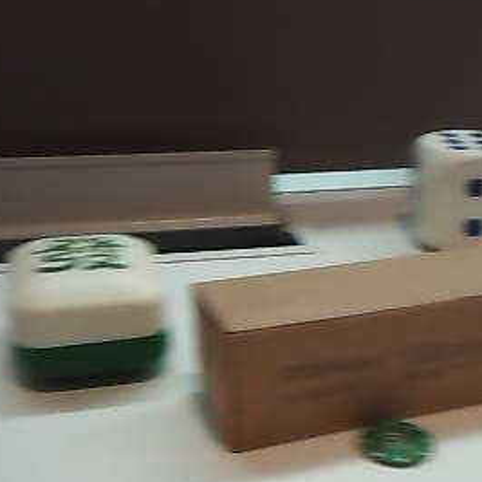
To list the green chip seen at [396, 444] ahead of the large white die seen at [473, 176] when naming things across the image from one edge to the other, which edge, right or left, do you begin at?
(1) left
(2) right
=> 1
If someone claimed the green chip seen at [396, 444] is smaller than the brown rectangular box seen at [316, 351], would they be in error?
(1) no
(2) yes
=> 1
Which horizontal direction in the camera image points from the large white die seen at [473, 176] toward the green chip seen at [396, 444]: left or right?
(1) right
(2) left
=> 2
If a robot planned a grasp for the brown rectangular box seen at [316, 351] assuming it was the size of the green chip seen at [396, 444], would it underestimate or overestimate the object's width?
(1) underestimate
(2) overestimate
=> 1
